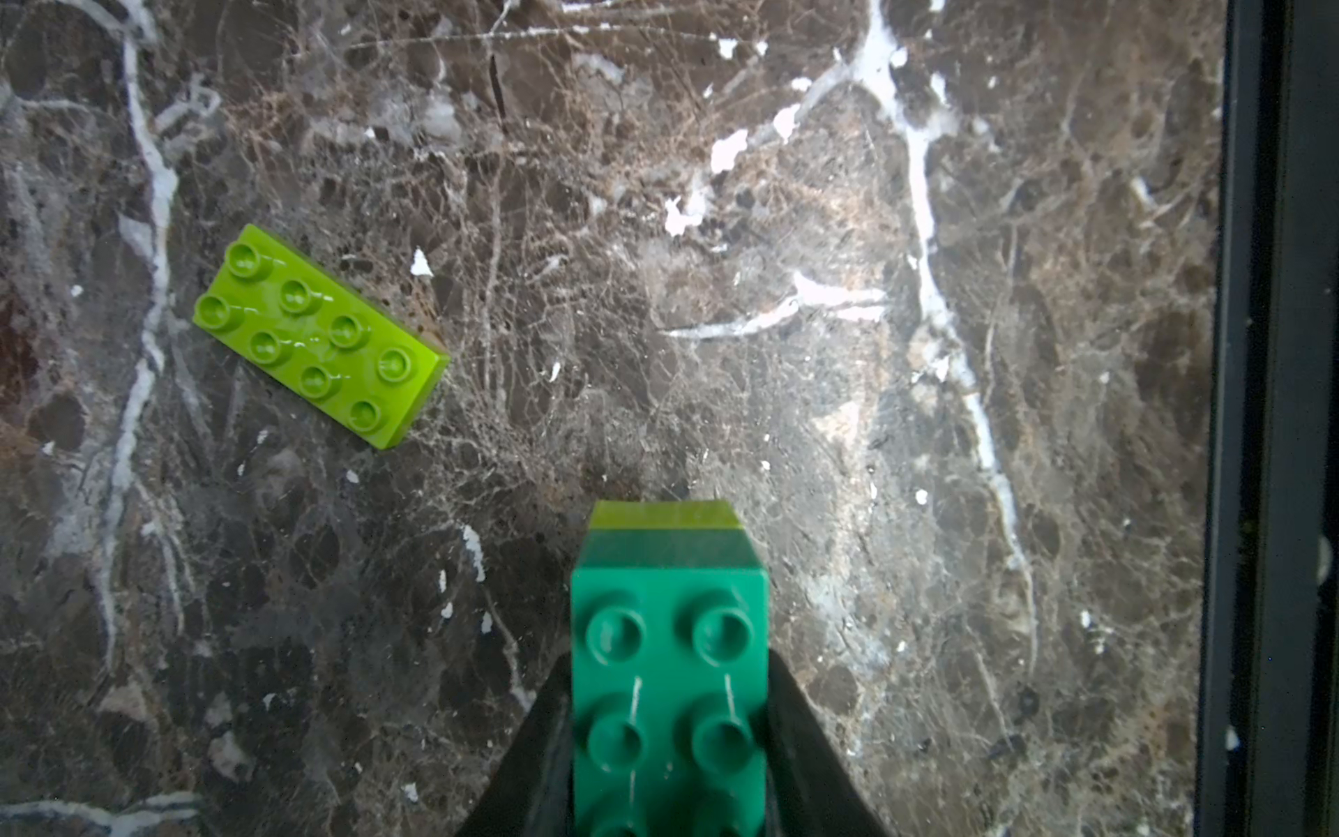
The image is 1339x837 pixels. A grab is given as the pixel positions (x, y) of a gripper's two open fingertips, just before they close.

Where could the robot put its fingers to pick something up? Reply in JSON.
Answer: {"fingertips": [[283, 418], [379, 259]]}

